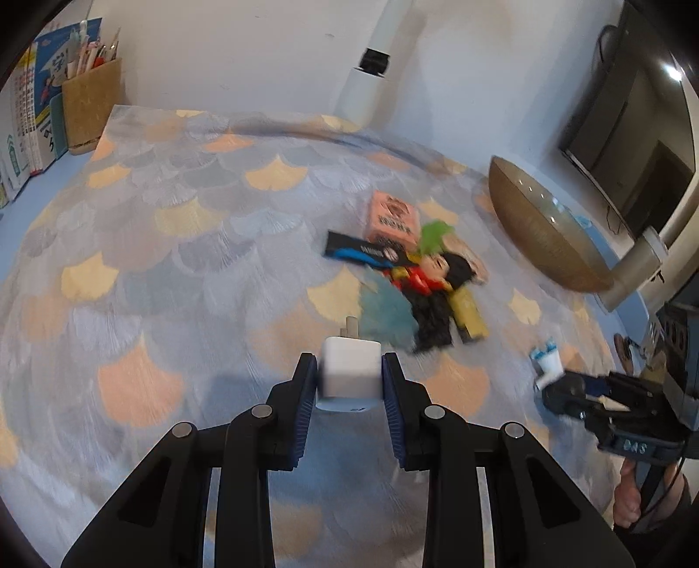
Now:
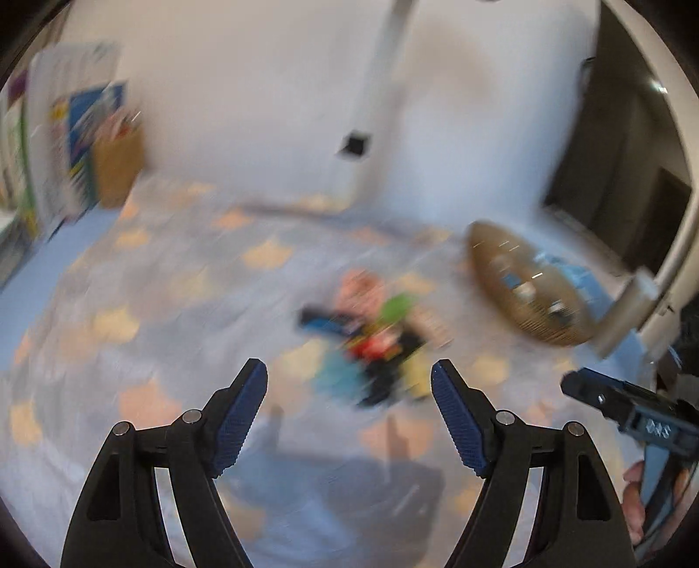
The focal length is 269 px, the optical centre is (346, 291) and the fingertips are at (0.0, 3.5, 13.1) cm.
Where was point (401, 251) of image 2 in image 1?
[422, 178]
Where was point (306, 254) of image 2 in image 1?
[320, 175]
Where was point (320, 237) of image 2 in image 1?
[335, 158]
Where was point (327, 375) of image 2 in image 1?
[366, 315]
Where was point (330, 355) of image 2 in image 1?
[367, 291]
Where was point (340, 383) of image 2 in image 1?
[383, 324]
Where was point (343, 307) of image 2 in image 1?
[373, 232]
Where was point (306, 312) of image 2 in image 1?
[330, 240]
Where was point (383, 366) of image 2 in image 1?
[430, 304]
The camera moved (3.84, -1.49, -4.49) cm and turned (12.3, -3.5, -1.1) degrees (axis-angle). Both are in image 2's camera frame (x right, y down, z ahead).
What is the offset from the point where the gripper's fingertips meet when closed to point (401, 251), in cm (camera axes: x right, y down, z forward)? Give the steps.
Match in image 1: (422, 178)
Lens distortion: too large to triangulate
Estimated depth ≈ 36.9 cm
Right of the camera ≈ 7.8 cm
Down from the camera ≈ -5.7 cm
Offset = (right, down, depth) − fingertips = (7.8, -5.7, 36.9) − (0.0, 3.5, 13.1) = (7.8, -9.2, 23.8) cm
If I closed now, would that point be between the fingertips? no
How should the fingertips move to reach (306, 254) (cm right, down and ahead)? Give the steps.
Match in image 1: (320, 175)
Lens distortion: small
Corrected for the turn = (320, 175) rotated by (-12.3, 3.5, 1.1) degrees = (339, 239)
Parallax in x = 339 − 306 = 33 px
Pixels from centre = 339 − 346 = -7 px
Depth = (focal length × move right − pixels from centre × move ahead) ÷ parallax = (269 × 3.84 − (-7) × (-4.49)) ÷ 33 = (1032.96 − 31.43) ÷ 33 = 1001.53 ÷ 33 = 30.3 cm
Right of the camera ≈ -4.6 cm
Down from the camera ≈ -4.3 cm
Offset = (right, down, depth) − fingertips = (-4.6, -4.3, 30.3) − (0.0, 3.5, 13.1) = (-4.6, -7.8, 17.2) cm
If I closed now, would that point be between the fingertips? no
